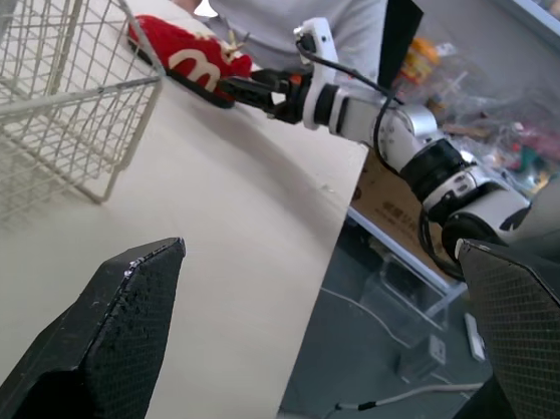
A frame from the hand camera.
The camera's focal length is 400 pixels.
Operator: Out of the point at [159, 352] and the point at [23, 236], which one is the farther away? Reply in plain English.
Robot: Of the two, the point at [159, 352] and the point at [23, 236], the farther is the point at [23, 236].
Operator: Estimate, in the real 3D scene, the distance from the point at [101, 323] to the point at [547, 213]. Reply in plain English.
Robot: The distance from the point at [101, 323] to the point at [547, 213] is 0.339 m.
Operator: need distance the point at [23, 236] to the point at [187, 46]
Reply in plain English.
Robot: The point at [23, 236] and the point at [187, 46] sit about 0.320 m from each other.
Operator: Depth order question: does the point at [547, 213] come after the point at [101, 323] going away from the camera?
Robot: yes
Operator: the depth at the point at [337, 127]? Reply in plain English.
Robot: From where the picture was taken, the point at [337, 127] is about 0.468 m away.
Operator: depth of the point at [187, 46]
Reply in plain English.
Robot: The point at [187, 46] is at a depth of 0.476 m.
